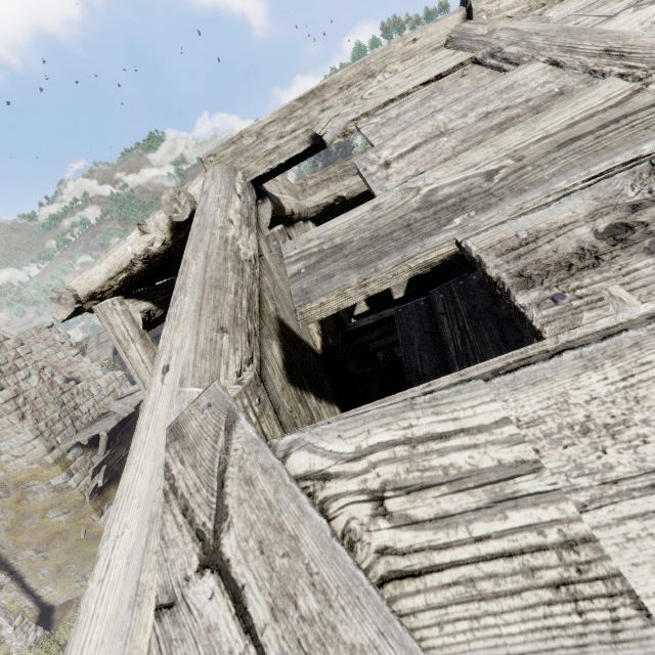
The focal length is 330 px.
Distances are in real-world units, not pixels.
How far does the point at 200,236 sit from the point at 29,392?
15.4m

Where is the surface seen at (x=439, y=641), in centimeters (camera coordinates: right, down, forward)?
(22, 60, 63)

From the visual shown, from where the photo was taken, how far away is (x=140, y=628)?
31.6 inches

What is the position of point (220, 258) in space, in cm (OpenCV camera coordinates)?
(-66, -42, 201)

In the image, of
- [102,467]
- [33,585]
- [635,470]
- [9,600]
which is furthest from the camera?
[9,600]

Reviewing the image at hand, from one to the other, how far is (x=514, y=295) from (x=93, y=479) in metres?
17.7

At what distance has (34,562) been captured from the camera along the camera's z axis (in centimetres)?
1388

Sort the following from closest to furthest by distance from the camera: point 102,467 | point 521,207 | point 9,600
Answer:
point 521,207
point 102,467
point 9,600

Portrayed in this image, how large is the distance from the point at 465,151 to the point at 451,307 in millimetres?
1318

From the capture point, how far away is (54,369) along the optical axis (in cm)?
1739

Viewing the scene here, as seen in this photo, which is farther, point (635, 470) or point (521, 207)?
point (521, 207)

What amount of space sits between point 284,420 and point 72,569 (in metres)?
19.0

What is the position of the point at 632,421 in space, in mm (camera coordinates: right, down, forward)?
(686, 210, 736)

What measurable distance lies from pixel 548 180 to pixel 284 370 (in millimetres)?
1770

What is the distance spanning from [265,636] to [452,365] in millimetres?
2127

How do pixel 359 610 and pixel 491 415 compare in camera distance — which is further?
pixel 491 415

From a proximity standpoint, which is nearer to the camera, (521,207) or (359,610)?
(359,610)

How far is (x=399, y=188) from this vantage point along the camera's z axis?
1742 mm

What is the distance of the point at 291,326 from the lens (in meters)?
2.89

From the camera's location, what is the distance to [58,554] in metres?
13.8

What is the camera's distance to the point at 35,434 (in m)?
12.3

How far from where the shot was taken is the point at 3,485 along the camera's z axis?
12797 mm

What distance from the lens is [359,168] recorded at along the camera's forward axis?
208 centimetres
